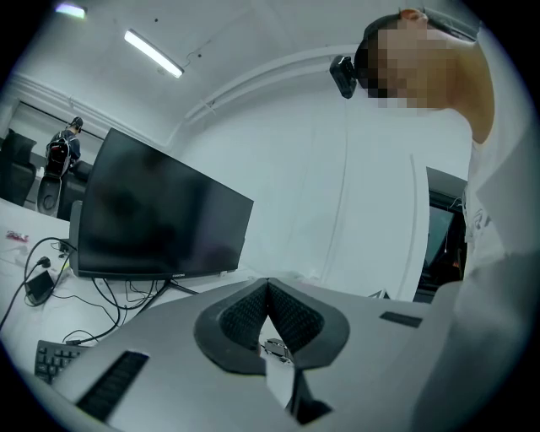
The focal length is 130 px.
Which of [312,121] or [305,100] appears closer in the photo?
[312,121]

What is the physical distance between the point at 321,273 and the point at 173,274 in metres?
0.795

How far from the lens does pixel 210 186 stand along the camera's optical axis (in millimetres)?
424

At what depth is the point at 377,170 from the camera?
2.252 feet

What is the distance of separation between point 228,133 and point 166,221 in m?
1.908

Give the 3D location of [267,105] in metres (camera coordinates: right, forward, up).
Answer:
(-0.011, 1.424, 1.521)

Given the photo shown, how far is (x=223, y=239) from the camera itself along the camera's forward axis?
1.689 ft

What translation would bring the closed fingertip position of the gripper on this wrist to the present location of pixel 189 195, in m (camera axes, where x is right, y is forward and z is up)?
(-0.256, 0.253, 0.120)

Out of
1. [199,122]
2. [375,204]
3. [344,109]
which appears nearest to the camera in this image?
[375,204]

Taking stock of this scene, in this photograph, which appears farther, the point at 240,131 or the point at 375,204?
the point at 240,131

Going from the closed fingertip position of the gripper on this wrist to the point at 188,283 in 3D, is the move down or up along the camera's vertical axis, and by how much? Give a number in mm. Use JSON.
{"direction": "down", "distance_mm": 255}

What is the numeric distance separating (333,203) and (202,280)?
0.909m

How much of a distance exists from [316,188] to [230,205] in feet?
2.123

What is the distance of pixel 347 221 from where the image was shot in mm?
738

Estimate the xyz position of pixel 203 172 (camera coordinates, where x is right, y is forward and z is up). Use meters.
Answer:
(-0.967, 1.748, 0.665)

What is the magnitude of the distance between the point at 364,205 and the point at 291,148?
0.777m

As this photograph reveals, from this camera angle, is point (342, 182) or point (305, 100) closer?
point (342, 182)

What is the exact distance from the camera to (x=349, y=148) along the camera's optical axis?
0.810 meters

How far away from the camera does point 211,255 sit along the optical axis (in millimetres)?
471

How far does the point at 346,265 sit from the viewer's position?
686 millimetres

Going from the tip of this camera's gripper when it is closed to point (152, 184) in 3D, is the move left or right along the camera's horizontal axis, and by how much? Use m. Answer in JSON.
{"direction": "left", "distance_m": 0.314}

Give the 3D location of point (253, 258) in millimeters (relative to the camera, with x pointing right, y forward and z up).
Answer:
(-118, 1016, -348)

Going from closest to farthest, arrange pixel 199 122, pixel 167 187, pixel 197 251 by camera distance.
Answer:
pixel 167 187 < pixel 197 251 < pixel 199 122

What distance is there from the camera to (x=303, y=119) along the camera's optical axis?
1.080 meters

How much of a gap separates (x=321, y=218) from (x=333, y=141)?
2.158ft

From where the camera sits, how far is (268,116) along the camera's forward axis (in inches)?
53.06

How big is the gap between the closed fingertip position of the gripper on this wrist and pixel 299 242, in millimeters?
795
